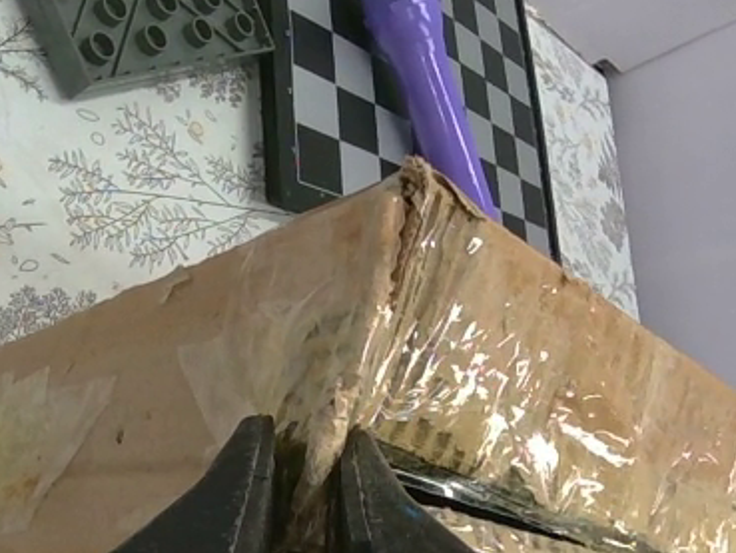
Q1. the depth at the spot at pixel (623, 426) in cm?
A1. About 19.1 centimetres.

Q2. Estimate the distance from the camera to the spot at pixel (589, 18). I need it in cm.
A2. About 85.2 centimetres.

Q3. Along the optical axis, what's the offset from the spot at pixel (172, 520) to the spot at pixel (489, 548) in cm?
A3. About 5.6 centimetres.

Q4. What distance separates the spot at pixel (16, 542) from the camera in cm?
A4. About 19.6 centimetres.

